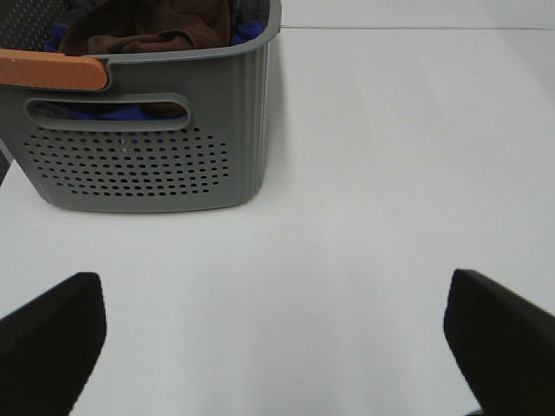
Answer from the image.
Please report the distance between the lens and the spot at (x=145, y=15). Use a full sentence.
Seen from the camera, the spot at (x=145, y=15) lies at a depth of 45.7 cm.
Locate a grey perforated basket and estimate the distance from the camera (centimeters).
(x=148, y=165), 38.0 cm
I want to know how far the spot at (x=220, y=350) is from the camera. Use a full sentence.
Looking through the camera, the spot at (x=220, y=350) is about 35.8 cm away.
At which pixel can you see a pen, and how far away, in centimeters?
I don't see any pen in this image.
